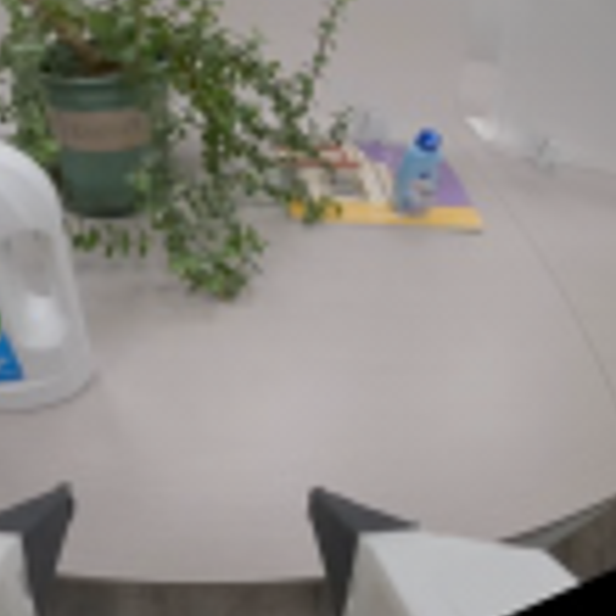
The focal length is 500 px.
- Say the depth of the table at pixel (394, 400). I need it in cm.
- It's about 40.2 centimetres away.
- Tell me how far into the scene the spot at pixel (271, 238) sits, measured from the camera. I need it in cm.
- Roughly 51.9 centimetres from the viewpoint.
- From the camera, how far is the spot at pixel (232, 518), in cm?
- Roughly 31.0 centimetres from the viewpoint.
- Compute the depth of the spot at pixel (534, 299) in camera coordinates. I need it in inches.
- I'd estimate 20.7 inches.
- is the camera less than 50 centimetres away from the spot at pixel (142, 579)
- Yes.
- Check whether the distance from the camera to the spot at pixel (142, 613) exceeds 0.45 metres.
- Yes.
